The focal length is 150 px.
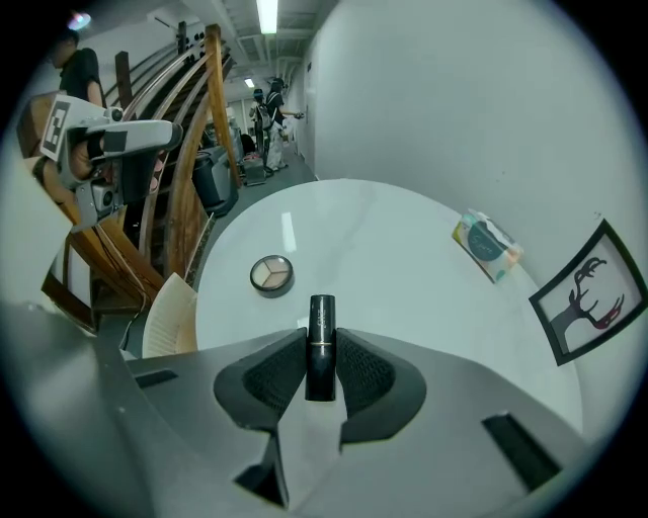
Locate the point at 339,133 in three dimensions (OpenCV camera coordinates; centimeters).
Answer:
(13.1, -106.3, 110.0)

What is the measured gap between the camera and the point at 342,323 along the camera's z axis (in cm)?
14.6

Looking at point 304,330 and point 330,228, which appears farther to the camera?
point 330,228

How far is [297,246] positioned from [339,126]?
139.1 cm

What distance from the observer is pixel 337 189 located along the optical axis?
1.139 ft

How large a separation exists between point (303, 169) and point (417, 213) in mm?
2907

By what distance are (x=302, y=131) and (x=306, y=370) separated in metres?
3.727

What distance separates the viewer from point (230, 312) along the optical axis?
148 mm

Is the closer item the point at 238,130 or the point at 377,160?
the point at 377,160

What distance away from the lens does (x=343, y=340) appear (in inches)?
3.78

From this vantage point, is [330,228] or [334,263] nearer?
[334,263]

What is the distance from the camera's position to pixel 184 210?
0.949 metres

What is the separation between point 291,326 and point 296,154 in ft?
14.085

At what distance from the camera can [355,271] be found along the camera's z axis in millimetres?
191

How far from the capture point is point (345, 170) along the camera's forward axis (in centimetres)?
115.8

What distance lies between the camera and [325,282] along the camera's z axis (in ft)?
0.584

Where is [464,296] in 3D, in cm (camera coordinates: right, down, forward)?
(19.4, 5.6, 16.4)
